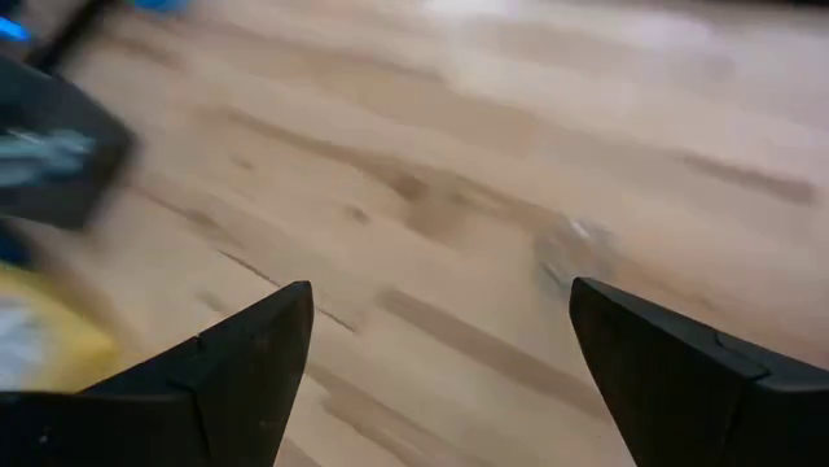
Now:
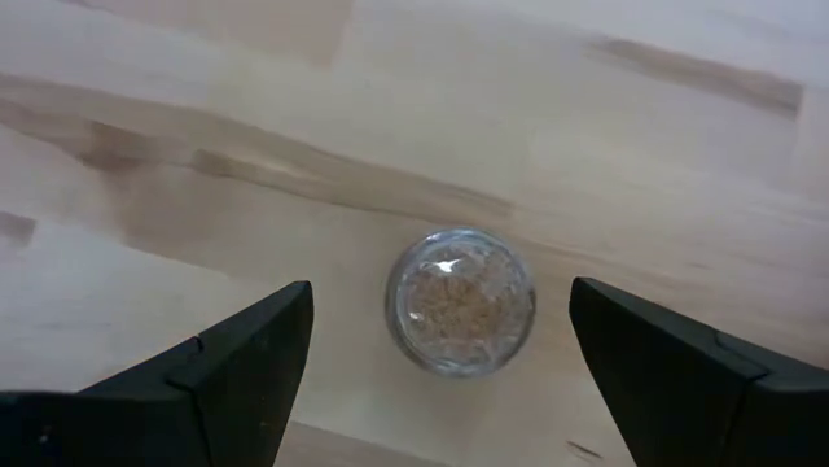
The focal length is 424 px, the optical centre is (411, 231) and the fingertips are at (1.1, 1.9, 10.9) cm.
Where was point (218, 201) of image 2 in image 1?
[462, 218]
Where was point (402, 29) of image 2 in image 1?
[564, 140]
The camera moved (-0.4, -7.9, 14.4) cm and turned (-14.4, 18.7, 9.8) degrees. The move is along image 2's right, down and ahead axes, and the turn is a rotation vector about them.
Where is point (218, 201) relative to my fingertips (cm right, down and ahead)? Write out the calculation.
Same point in image 1: (462, 218)
Lens distortion: small
Without the rotation = (462, 218) rotated by (14.4, -18.7, -9.8) degrees = (308, 110)
Disparity in y = 110 - 201 = -91 px
Pixels from centre = 110 - 231 = -121 px
Depth = (focal length * move down - pixels from centre * move ahead) / disparity = (424 * (-7.9) - (-121) * 14.4) / (-91) = (-3349.6 - (-1742.4)) / (-91) = -1607.2 / (-91) = 17.7 cm
Right of the camera = (x - centre x) * depth / focal length = (218 - 411) * 17.7 / 424 = -8.1 cm
Down from the camera = (y - centre y) * depth / focal length = (201 - 231) * 17.7 / 424 = -1.3 cm
Offset = (right, down, depth) - fingertips = (-8.1, -1.3, 17.7) - (1.1, 1.9, 10.9) = (-9.2, -3.2, 6.8) cm
Would the fingertips close on that exact spot? no
